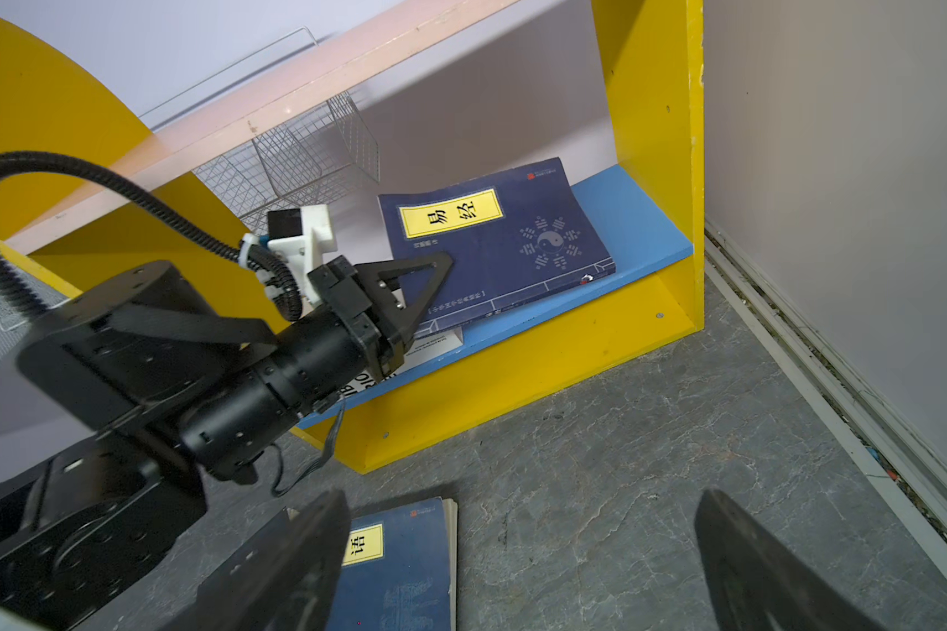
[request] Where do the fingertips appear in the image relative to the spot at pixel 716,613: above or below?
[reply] above
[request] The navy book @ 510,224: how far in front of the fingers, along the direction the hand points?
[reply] 28.1 cm
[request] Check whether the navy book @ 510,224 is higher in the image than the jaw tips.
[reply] yes
